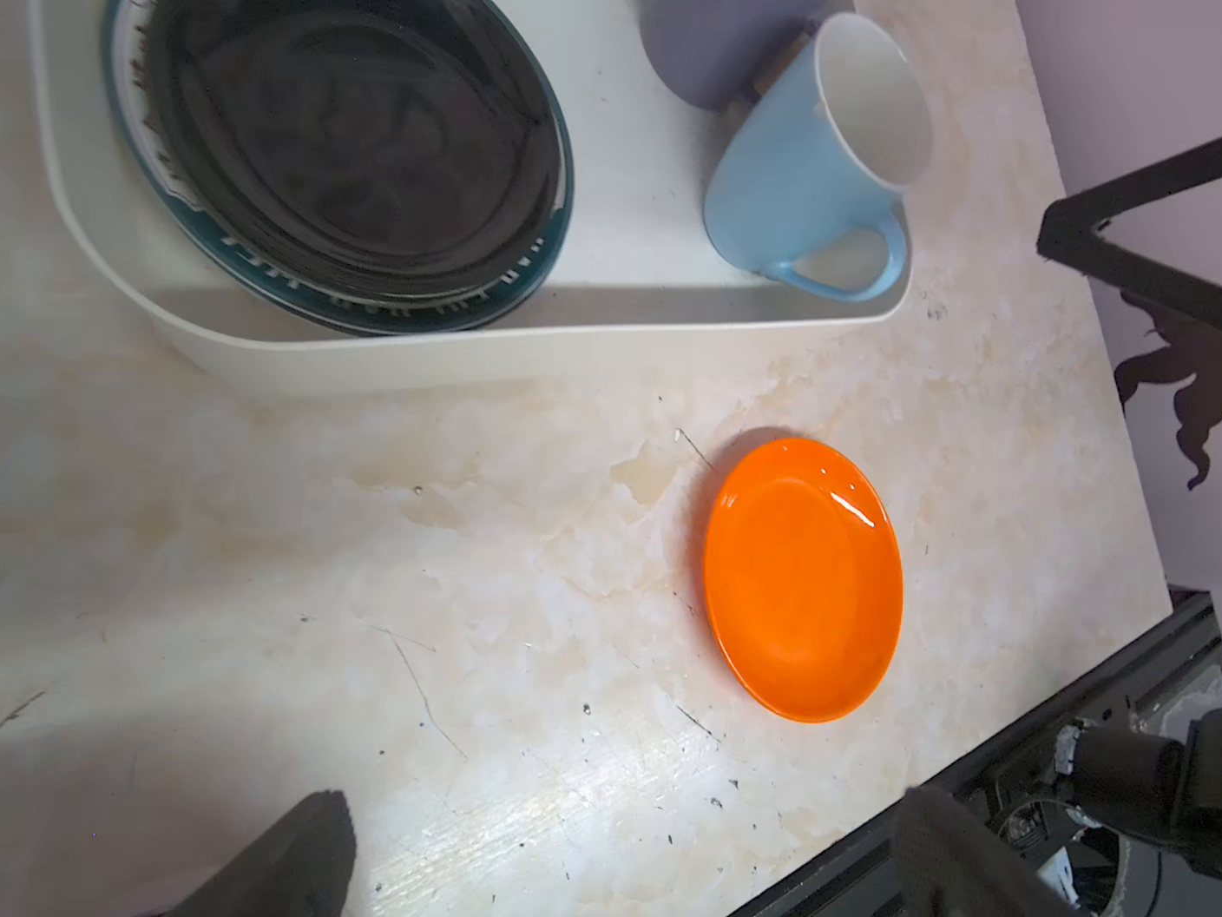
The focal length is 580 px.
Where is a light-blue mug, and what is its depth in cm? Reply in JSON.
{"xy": [831, 146], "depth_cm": 26.4}
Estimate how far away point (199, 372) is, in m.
0.23
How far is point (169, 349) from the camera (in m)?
0.23
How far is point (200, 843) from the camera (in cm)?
20.8
